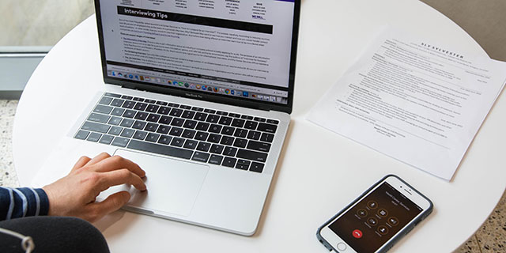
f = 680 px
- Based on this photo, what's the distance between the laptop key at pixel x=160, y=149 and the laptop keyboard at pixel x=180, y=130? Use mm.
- 45 mm
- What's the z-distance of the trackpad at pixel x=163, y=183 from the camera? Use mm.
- 895 mm
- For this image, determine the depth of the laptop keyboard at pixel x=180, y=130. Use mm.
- 965 mm
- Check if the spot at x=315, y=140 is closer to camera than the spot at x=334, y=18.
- yes
